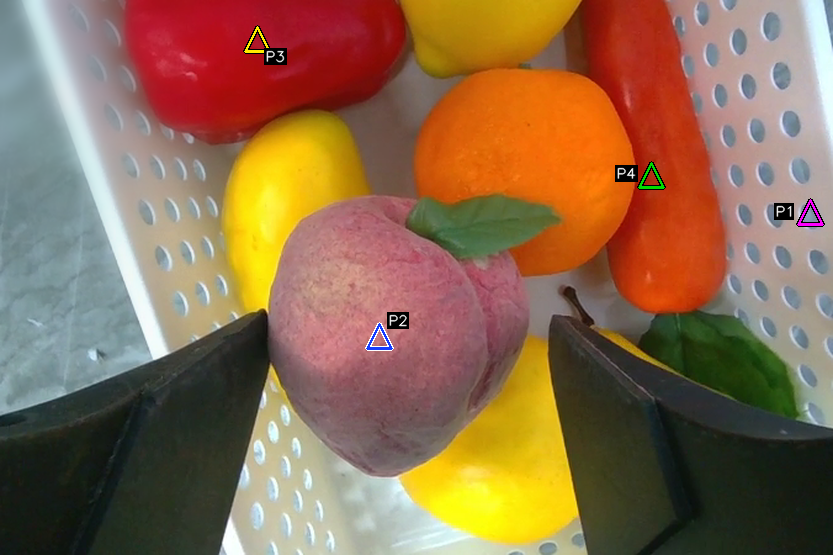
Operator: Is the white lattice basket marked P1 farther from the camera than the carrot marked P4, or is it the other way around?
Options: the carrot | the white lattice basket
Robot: the carrot
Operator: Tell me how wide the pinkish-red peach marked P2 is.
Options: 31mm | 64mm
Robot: 64mm
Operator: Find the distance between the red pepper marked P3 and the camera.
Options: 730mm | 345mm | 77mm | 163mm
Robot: 163mm
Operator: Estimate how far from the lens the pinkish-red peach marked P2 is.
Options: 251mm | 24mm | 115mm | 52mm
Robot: 115mm
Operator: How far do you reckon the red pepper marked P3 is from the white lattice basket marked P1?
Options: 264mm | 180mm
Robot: 180mm
